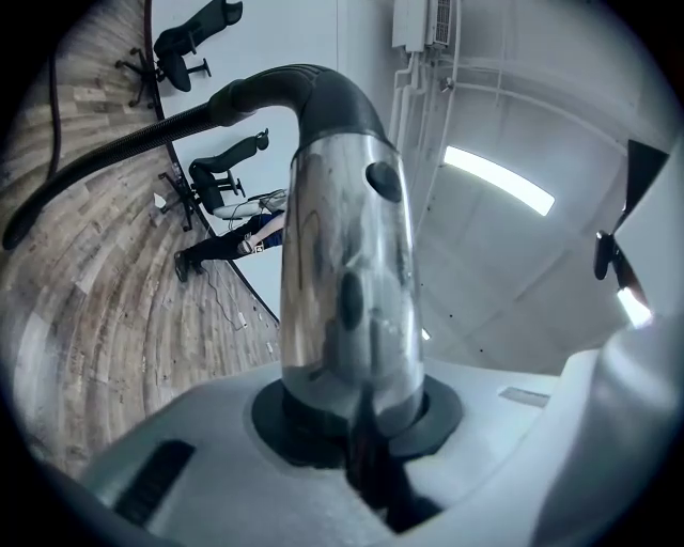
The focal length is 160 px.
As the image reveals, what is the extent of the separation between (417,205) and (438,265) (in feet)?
5.44

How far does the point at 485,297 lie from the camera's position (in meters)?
2.38

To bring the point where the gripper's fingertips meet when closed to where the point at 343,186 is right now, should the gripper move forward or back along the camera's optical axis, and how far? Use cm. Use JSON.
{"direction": "back", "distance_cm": 4.4}

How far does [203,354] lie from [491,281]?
3.80 meters

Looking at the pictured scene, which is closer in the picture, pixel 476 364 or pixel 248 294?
pixel 248 294

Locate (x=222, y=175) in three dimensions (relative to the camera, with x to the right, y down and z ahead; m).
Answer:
(-1.606, -1.247, 1.615)

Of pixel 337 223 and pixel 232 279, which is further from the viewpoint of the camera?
pixel 232 279

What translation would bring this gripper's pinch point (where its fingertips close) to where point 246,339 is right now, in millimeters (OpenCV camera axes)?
(-1211, 756, 1570)

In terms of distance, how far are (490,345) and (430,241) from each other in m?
2.51

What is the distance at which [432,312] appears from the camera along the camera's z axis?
382.4cm

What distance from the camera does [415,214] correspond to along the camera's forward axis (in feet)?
8.15

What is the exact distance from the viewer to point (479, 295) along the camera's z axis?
98.69 inches

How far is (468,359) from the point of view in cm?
285.0

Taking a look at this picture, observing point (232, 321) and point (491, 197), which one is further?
point (491, 197)

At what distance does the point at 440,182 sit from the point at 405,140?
108.5 centimetres

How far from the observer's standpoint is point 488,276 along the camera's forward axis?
88.78 inches

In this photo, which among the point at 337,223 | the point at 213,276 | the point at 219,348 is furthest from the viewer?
the point at 213,276

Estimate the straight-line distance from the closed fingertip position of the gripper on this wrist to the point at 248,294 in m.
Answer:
2.51

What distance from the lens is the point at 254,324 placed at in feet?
6.80

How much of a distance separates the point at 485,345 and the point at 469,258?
177.6 cm

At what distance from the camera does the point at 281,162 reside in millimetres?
1777

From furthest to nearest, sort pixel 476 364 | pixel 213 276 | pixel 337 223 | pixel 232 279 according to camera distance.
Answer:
1. pixel 476 364
2. pixel 232 279
3. pixel 213 276
4. pixel 337 223

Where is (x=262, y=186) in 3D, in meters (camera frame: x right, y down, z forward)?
(-1.145, -1.160, 1.908)

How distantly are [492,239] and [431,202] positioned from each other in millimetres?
1430

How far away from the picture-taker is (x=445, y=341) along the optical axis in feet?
11.54

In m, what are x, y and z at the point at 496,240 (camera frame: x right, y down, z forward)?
(2.338, -0.484, 1.985)

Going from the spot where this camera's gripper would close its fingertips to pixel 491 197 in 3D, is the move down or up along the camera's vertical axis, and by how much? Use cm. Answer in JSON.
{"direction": "up", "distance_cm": 118.2}
